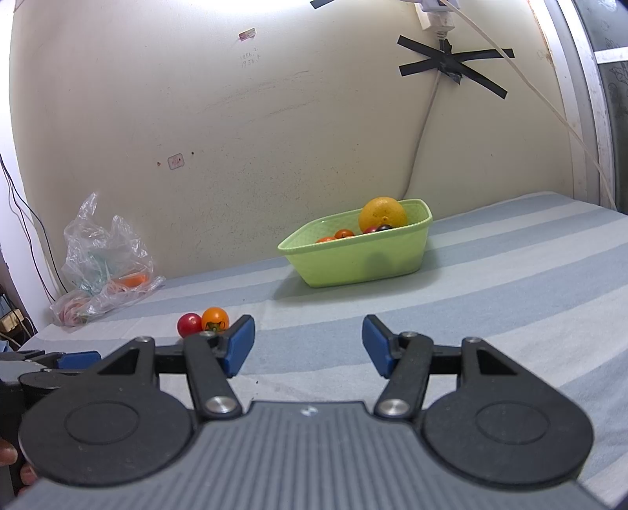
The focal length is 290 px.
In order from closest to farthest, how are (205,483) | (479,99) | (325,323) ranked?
(205,483) < (325,323) < (479,99)

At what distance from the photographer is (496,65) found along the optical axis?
333 millimetres

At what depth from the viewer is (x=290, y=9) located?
13.69 inches

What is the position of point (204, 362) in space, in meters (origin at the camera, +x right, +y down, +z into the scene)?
(-0.028, 0.032, 0.074)

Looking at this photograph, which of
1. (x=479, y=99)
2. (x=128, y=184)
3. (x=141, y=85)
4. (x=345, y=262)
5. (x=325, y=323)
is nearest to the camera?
(x=325, y=323)

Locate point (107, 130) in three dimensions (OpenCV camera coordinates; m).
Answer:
(-0.394, -0.242, 0.449)

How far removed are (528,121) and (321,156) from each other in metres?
0.39

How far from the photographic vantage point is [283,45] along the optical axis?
1.230 feet

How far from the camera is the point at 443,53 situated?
1.106 feet

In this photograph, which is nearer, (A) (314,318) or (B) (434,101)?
(A) (314,318)

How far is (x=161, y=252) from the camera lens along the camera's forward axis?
0.53 meters

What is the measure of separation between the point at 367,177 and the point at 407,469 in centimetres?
44.0

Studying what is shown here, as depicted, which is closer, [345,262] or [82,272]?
[345,262]

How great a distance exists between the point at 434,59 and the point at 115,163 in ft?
1.98

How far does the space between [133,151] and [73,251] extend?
23.1 cm

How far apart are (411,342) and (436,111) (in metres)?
0.42

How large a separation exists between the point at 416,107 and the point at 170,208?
457 millimetres

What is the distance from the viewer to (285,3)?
34.4 centimetres

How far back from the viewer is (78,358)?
0.20 m

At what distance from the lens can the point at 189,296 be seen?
40.4cm

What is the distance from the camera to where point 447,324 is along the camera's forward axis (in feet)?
0.60

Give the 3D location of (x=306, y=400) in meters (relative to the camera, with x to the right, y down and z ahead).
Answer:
(0.002, 0.091, 0.159)

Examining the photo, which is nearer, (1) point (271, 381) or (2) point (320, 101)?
(1) point (271, 381)
